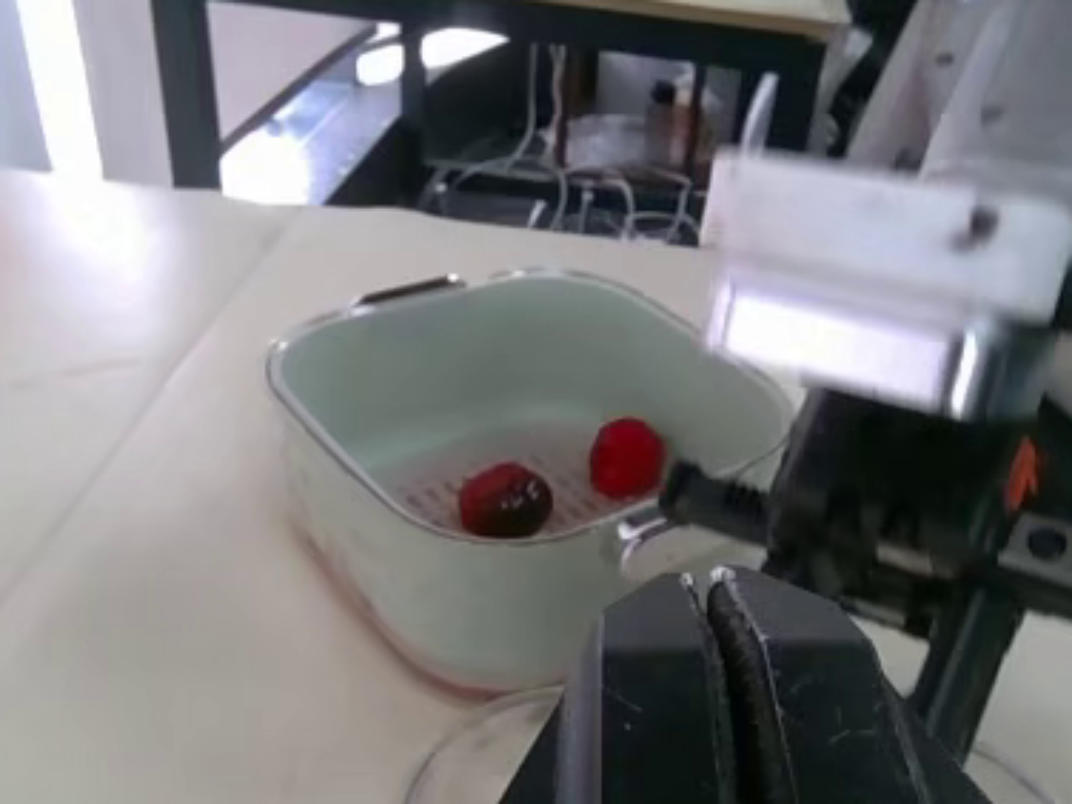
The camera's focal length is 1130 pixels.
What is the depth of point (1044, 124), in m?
0.187
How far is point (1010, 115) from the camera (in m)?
0.190
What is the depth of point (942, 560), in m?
0.183
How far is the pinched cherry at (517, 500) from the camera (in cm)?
39.7
